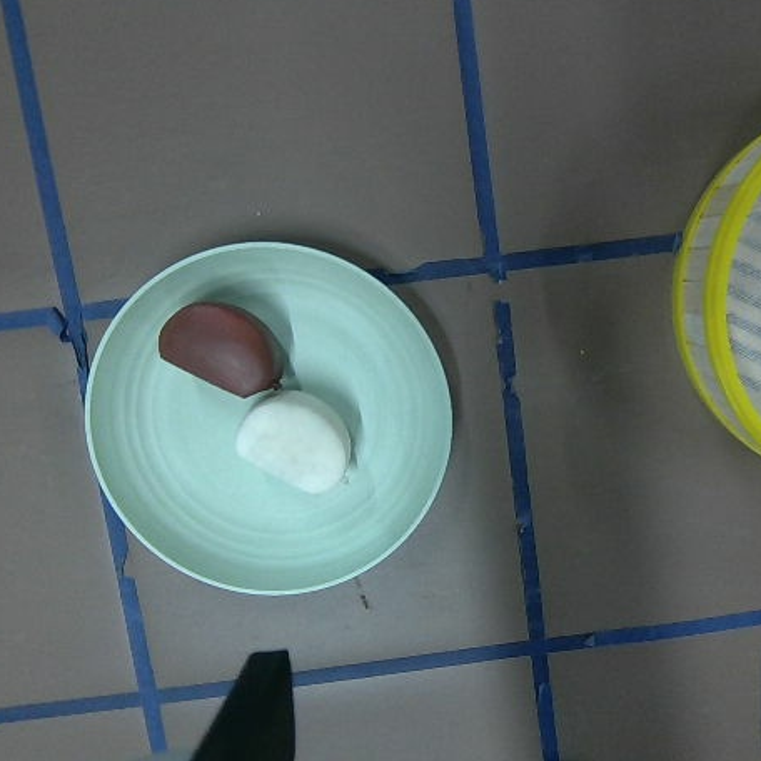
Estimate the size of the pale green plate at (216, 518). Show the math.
Physical size ~ 20.1 cm
Edges: (87, 418), (451, 418)
Size in pixels = 451 - 87 = 364 px
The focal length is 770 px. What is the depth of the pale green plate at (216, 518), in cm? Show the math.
Distance = focal length * physical size / size in pixels = 770 * 20.1 / 364 = 42.5 cm
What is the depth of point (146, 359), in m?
0.437
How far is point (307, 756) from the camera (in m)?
0.491
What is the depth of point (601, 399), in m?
0.465
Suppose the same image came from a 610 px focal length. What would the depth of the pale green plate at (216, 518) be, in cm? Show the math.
Distance = focal length * physical size / size in pixels = 610 * 20.1 / 364 = 33.7 cm
